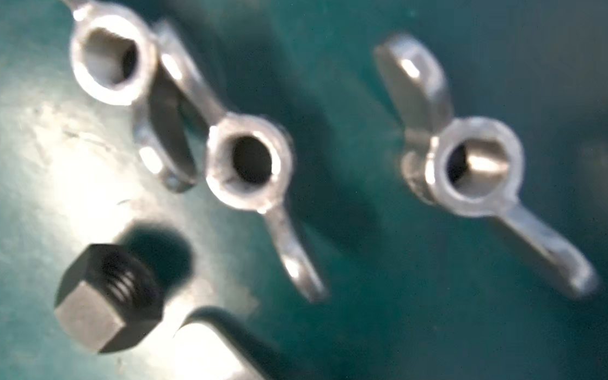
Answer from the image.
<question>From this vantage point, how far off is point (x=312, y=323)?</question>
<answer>It's about 3.5 in away.</answer>
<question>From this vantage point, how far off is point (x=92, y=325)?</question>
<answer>It's about 2.7 in away.</answer>
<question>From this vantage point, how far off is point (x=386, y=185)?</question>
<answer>It's about 3.4 in away.</answer>
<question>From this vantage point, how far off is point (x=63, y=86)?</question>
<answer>It's about 3.2 in away.</answer>
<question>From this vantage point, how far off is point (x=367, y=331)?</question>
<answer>It's about 3.6 in away.</answer>
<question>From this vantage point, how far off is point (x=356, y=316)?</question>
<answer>It's about 3.5 in away.</answer>
